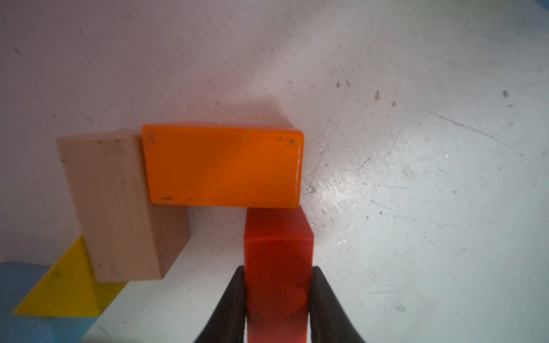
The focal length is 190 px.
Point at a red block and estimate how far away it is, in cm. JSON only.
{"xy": [277, 237], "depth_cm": 7.5}
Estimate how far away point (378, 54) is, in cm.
9.0
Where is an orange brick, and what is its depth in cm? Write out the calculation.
Location: (222, 166)
Opposite edges: (145, 164), (302, 168)
Span in the image = sqrt((302 - 145)**2 + (168 - 164)**2) = 157 px
True span ~ 5.9 cm
Distance from the camera = focal length * true span / span in the image = 190 * 5.9 / 157 = 7.1 cm
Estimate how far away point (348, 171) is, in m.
0.105
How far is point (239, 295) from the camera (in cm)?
7.5
